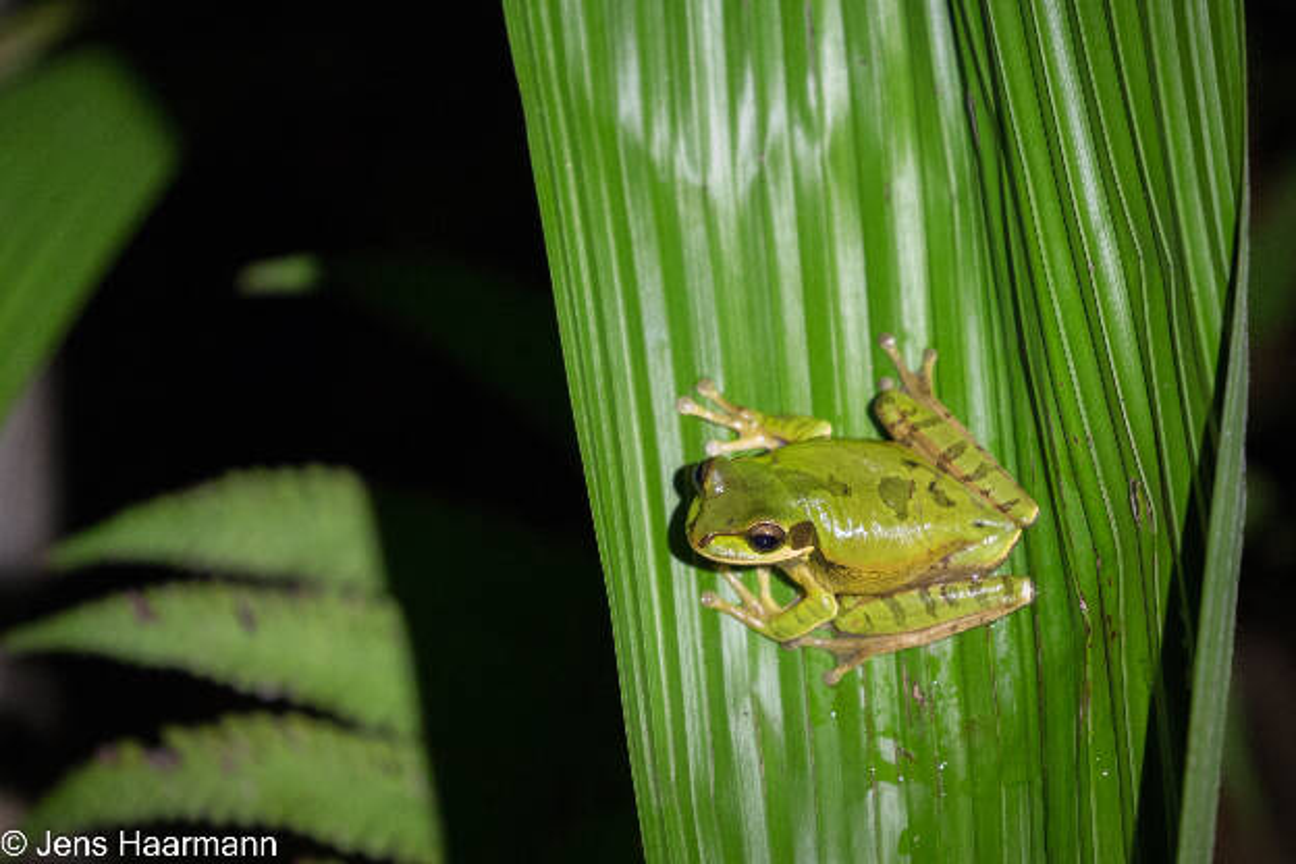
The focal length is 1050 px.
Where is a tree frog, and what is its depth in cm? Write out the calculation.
Pixel: (860, 522)
Edge pixels: (698, 493), (1031, 584)
Span in the image = √((1031 - 698)² + (584 - 493)²) = 345 px
Real span ≈ 5.5 cm
Depth = focal length × real span / span in the image = 1050 × 5.5 / 345 = 16.7 cm
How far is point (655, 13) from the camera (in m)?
0.133
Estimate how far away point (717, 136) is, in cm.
13.8
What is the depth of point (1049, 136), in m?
0.133
